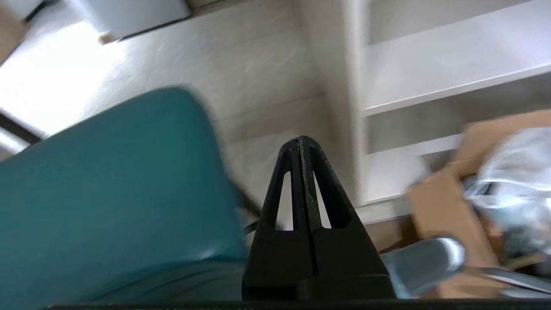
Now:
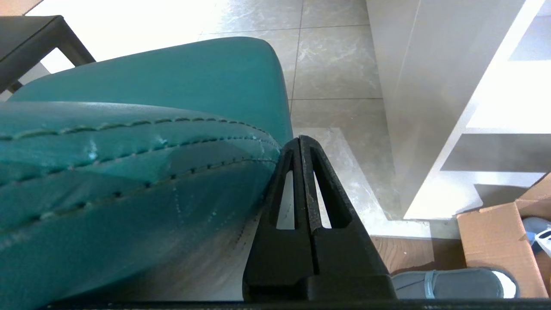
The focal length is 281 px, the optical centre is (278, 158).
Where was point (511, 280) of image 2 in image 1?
[459, 244]
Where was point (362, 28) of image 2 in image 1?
[301, 27]
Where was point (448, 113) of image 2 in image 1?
[351, 98]
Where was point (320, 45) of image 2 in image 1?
[264, 53]
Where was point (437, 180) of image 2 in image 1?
[381, 161]
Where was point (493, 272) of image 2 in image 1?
[443, 239]
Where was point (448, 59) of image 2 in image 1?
[338, 48]
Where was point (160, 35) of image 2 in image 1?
[111, 79]
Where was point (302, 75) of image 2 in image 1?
[251, 86]
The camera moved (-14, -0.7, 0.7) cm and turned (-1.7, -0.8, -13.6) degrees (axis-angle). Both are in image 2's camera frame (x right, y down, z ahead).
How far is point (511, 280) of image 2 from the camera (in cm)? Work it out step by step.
In image 1: (459, 244)
Lens distortion: small
With the camera's turn undone = (459, 244) rotated by (1.7, 0.8, 13.6) degrees = (438, 276)
Parallax in x = 438 - 511 = -73 px
Pixels from centre = 438 - 278 = 160 px
Depth = (focal length * move right - pixels from centre * move ahead) / parallax = (281 * (-14) - 160 * 0.7) / (-73) = (-3934 - 112) / (-73) = -4046 / (-73) = 55.4 cm
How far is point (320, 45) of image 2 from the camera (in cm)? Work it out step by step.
In image 1: (264, 53)
Lens distortion: small
With the camera's turn undone = (264, 53) rotated by (1.7, 0.8, 13.6) degrees = (294, 44)
Parallax in x = 294 - 320 = -26 px
Pixels from centre = 294 - 278 = 16 px
Depth = (focal length * move right - pixels from centre * move ahead) / parallax = (281 * (-14) - 16 * 0.7) / (-26) = (-3934 - 11.2) / (-26) = -3945.2 / (-26) = 151.7 cm
